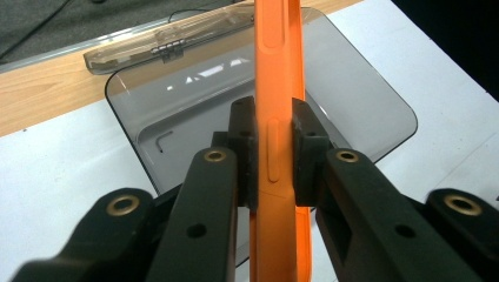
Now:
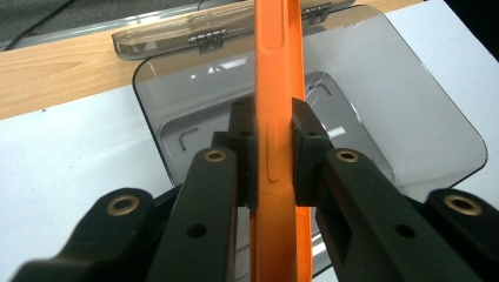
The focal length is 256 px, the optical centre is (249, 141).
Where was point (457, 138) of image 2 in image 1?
[394, 113]
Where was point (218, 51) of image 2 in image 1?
[180, 59]
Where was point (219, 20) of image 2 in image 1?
[184, 32]
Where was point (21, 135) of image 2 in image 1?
[5, 155]
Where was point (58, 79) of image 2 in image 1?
[35, 100]
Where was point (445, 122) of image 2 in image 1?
[385, 101]
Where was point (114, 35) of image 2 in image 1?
[86, 55]
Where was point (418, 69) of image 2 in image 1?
[357, 58]
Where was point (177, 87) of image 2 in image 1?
[149, 96]
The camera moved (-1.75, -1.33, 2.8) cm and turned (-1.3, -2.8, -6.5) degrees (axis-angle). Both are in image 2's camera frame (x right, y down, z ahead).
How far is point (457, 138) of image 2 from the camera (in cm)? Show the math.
In image 1: (394, 113)
Lens distortion: small
Without the rotation = (394, 113) rotated by (1.3, 2.8, 6.5) degrees = (414, 124)
Shift in x = 414 − 457 = -43 px
Pixels from centre = 414 − 249 = 165 px
Depth = (focal length × move right − pixels from centre × move ahead) / shift = (256 × (-1.75) − 165 × 2.8) / (-43) = (-448 − 462) / (-43) = -910 / (-43) = 21.2 cm
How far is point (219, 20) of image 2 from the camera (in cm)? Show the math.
In image 1: (184, 32)
Lens distortion: small
Without the rotation = (184, 32) rotated by (1.3, 2.8, 6.5) degrees = (210, 20)
Shift in x = 210 − 219 = -9 px, too small to triangulate
Depth by eye ≈ 35.1 cm
